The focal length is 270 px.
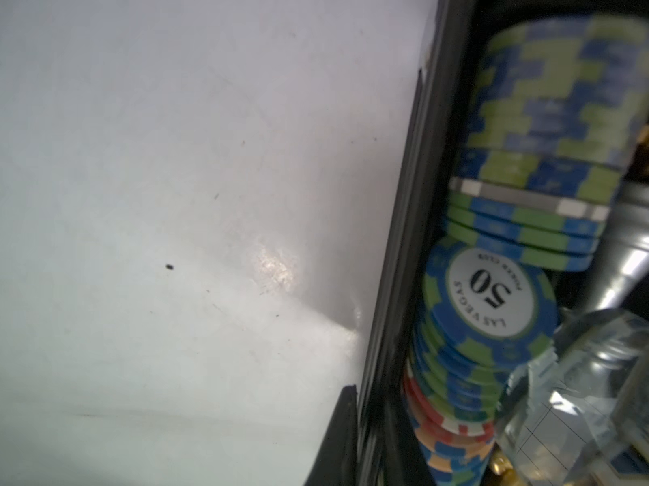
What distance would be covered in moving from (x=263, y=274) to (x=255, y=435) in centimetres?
8.1

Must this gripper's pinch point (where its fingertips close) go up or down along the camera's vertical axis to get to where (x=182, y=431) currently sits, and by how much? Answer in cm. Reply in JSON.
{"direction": "down", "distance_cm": 3.3}

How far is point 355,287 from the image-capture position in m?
0.11

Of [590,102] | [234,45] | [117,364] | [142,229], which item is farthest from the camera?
[117,364]

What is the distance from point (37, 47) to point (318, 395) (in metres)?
0.15

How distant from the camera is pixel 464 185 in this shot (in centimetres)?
7.0

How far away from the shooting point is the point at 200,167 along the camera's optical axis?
9.6cm

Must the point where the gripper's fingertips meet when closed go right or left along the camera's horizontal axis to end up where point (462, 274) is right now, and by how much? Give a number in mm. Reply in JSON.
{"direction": "right", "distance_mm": 27}

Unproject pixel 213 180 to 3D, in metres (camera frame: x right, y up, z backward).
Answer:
(-0.037, 0.020, -0.097)

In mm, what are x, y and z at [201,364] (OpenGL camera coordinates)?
(-51, -49, -124)

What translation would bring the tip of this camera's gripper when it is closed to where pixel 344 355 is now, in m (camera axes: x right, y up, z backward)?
(-0.002, 0.004, -0.025)

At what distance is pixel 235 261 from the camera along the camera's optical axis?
0.351 ft

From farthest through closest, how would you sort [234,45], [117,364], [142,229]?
[117,364] > [142,229] > [234,45]

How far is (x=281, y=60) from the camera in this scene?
0.275 ft

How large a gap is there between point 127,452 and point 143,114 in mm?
145

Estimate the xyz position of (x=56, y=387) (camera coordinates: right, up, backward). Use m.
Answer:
(-0.112, -0.058, -0.131)

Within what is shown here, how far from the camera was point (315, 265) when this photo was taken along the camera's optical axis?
0.11m

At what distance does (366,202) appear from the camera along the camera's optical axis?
0.10 m

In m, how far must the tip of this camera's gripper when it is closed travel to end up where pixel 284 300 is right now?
0.04

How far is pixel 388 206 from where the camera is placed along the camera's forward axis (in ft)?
0.32

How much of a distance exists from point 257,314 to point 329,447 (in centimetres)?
5.9

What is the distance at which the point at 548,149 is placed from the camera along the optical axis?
57mm

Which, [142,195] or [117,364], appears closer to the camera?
[142,195]

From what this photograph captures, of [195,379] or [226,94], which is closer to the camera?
[226,94]

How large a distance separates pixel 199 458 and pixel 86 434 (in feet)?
0.17

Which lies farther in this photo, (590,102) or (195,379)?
(195,379)
